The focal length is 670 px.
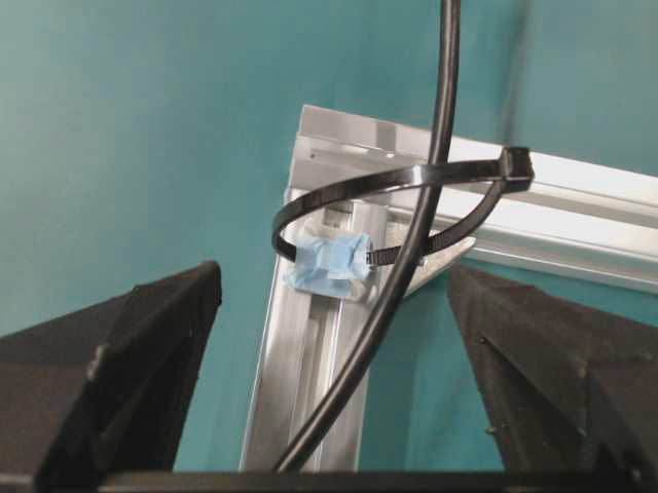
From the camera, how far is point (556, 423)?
10.5 cm

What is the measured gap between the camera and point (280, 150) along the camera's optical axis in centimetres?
22.8

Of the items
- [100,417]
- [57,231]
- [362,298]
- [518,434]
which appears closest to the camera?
[100,417]

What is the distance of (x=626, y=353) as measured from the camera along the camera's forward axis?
9.7 centimetres

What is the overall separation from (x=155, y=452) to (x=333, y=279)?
7.4 cm

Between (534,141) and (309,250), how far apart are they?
4.36 inches

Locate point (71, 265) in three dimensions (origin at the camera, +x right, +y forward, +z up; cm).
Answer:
(-7.7, 20.4, -0.3)

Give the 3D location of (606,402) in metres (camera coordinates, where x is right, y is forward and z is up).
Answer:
(0.037, 0.087, -0.019)

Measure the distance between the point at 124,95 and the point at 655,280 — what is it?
185 mm

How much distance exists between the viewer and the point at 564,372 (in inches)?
3.83

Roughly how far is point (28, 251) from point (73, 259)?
14 millimetres

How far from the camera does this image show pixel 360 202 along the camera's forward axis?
0.192 meters

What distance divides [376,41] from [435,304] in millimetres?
101

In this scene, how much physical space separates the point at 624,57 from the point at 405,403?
0.165m

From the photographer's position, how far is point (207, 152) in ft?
0.732

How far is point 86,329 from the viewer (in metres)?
0.107

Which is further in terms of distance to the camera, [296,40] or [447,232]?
[296,40]

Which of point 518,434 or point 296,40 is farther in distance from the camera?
point 296,40

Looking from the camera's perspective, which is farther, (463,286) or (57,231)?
(57,231)

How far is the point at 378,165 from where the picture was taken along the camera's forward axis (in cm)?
20.0

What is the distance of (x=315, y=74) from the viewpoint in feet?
0.783

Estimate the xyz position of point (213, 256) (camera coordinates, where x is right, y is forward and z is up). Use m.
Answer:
(-0.035, 0.213, 0.000)

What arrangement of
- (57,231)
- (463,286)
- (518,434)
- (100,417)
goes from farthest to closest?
(57,231) → (463,286) → (518,434) → (100,417)
